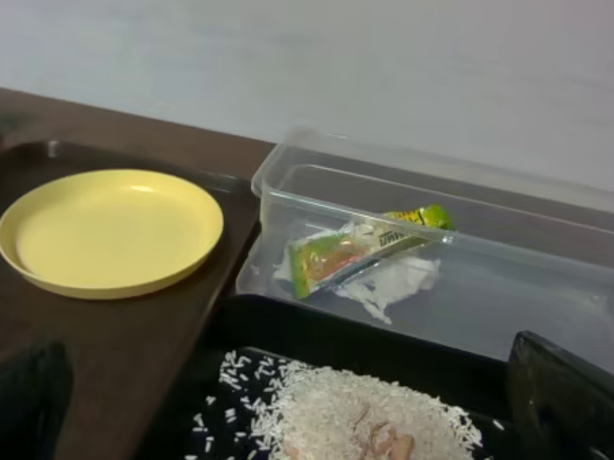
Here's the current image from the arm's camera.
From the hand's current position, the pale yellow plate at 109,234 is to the left.
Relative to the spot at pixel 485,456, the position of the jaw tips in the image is higher.
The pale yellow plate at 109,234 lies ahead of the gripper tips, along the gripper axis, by 27.9 cm.
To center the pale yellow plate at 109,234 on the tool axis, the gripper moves 15.4 cm to the left and 11.1 cm down.
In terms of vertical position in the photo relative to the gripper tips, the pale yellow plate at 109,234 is further up.
